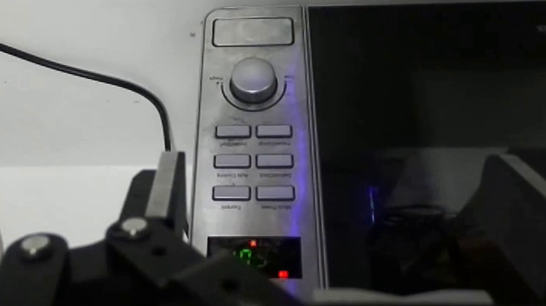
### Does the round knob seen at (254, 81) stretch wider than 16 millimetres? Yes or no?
Yes.

